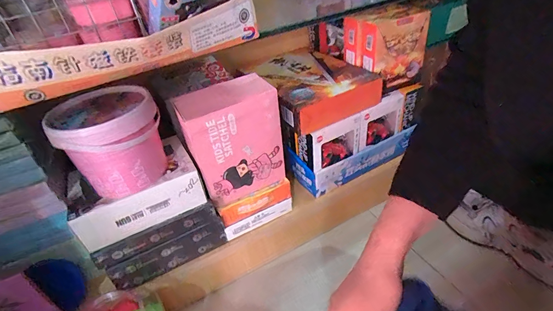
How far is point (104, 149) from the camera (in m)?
0.389
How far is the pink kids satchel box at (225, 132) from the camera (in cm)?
52.0
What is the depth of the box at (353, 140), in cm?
66.5
